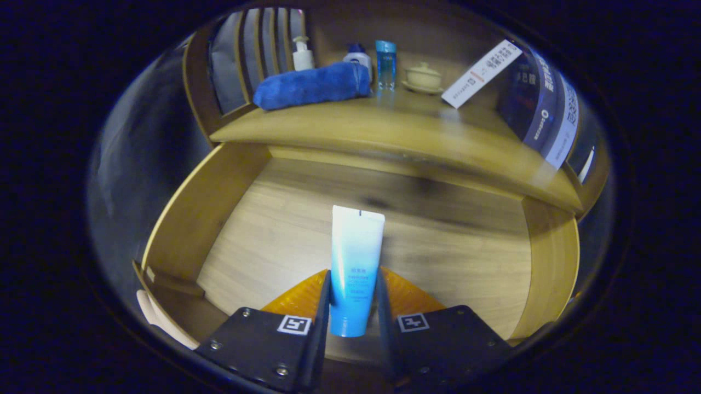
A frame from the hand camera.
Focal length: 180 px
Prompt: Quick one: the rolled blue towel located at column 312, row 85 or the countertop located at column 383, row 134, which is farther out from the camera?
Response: I'd go with the rolled blue towel.

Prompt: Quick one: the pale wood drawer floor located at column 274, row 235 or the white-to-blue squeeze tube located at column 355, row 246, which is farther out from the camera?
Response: I'd go with the pale wood drawer floor.

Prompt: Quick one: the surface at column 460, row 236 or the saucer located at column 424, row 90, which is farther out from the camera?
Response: I'd go with the saucer located at column 424, row 90.

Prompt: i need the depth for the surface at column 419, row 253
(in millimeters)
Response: 189 millimeters, roughly.

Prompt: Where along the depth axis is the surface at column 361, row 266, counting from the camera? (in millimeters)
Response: It's about 127 millimeters away.

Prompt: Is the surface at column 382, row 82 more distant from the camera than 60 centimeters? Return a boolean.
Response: False

